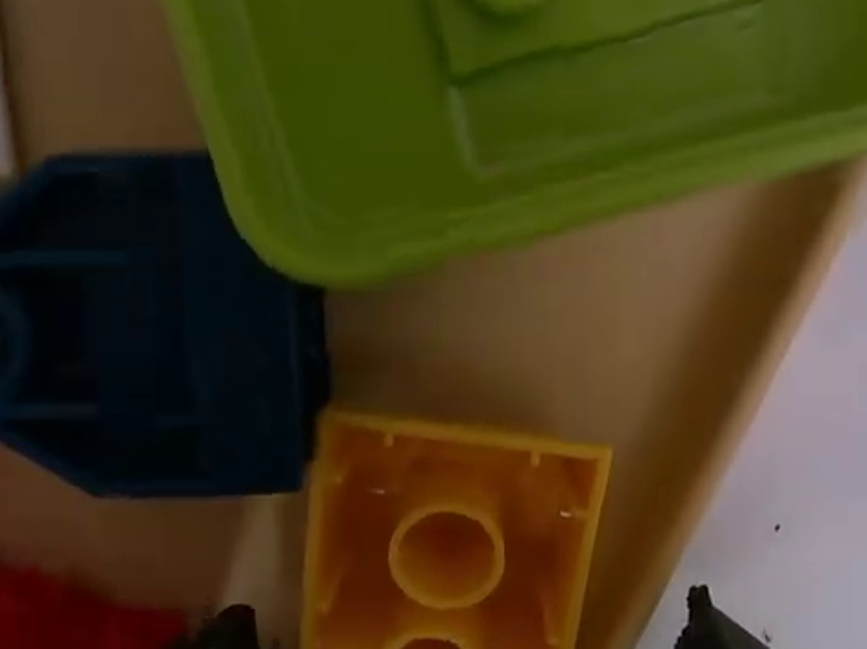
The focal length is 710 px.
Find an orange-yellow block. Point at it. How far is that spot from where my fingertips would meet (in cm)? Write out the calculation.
Where the fingertips would meet: pixel (465, 648), depth: about 9.5 cm
Orange-yellow block: pixel (450, 575), depth: about 7.9 cm
Forward = object depth - fingertip depth = 7.9 - 9.5 = -1.6 cm
Right of the fingertips: about -0.2 cm
Down from the fingertips: about -1.4 cm
Distance = sqrt(forward^2 + right^2 + down^2) = sqrt((-1.6)^2 + (-0.2)^2 + (-1.4)^2) = 2.1 cm
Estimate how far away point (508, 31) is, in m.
0.061
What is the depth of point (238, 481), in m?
0.072
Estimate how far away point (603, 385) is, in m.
0.094
